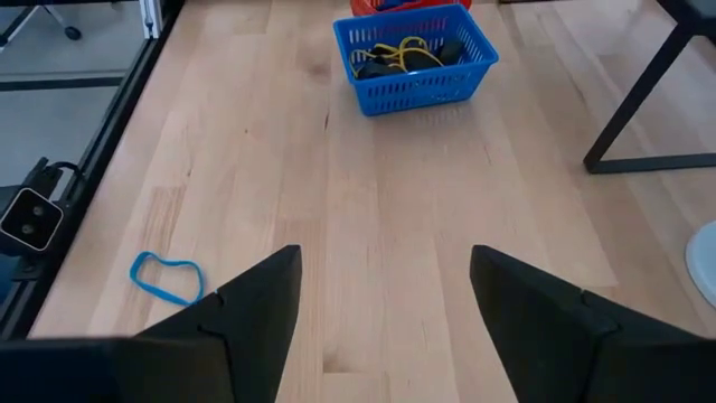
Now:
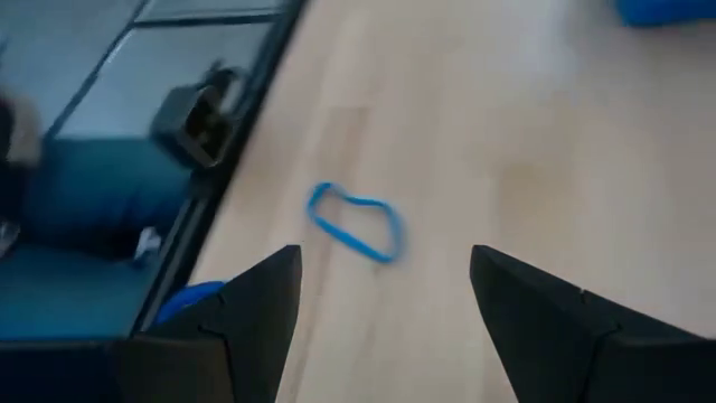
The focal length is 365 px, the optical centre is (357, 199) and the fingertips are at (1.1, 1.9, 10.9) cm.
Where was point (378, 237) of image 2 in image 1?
[187, 289]
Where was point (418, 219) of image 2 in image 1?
[218, 271]
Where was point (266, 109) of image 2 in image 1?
[98, 194]
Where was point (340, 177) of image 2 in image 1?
[159, 246]
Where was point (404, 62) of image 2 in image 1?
[214, 147]
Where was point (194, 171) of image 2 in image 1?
[22, 257]
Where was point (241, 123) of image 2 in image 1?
[72, 210]
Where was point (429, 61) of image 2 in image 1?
[232, 146]
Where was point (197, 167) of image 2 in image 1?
[26, 253]
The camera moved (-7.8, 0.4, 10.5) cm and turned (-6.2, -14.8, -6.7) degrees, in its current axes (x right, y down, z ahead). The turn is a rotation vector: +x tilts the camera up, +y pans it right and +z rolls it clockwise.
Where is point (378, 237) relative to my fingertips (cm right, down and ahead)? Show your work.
In image 1: (187, 289)
Lens distortion: small
Corrected for the turn = (187, 289) rotated by (6.2, 14.8, 6.7) degrees = (287, 229)
Shift in x = 287 − 378 = -91 px
Pixels from centre = 287 − 357 = -70 px
Depth = (focal length × move right − pixels from centre × move ahead) ÷ shift = (365 × (-7.8) − (-70) × 10.5) ÷ (-91) = (-2847 − (-735)) ÷ (-91) = -2112 ÷ (-91) = 23.2 cm
Right of the camera = (x − centre x) × depth ÷ focal length = (378 − 357) × 23.2 ÷ 365 = 1.3 cm
Down from the camera = (y − centre y) × depth ÷ focal length = (237 − 199) × 23.2 ÷ 365 = 2.4 cm
From the fingertips = (right, down, depth) − fingertips = (1.3, 2.4, 23.2) − (1.1, 1.9, 10.9) = (0.2, 0.5, 12.3) cm
Is that point where the fingertips would close? no
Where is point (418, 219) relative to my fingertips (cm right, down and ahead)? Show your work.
In image 1: (218, 271)
Lens distortion: small
Corrected for the turn = (218, 271) rotated by (6.2, 14.8, 6.7) degrees = (315, 217)
Shift in x = 315 − 418 = -103 px
Pixels from centre = 315 − 357 = -42 px
Depth = (focal length × move right − pixels from centre × move ahead) ÷ shift = (365 × (-7.8) − (-42) × 10.5) ÷ (-103) = (-2847 − (-441)) ÷ (-103) = -2406 ÷ (-103) = 23.4 cm
Right of the camera = (x − centre x) × depth ÷ focal length = (418 − 357) × 23.4 ÷ 365 = 3.9 cm
Down from the camera = (y − centre y) × depth ÷ focal length = (219 − 199) × 23.4 ÷ 365 = 1.3 cm
From the fingertips = (right, down, depth) − fingertips = (3.9, 1.3, 23.4) − (1.1, 1.9, 10.9) = (2.8, -0.6, 12.5) cm
Is that point where the fingertips would close? no
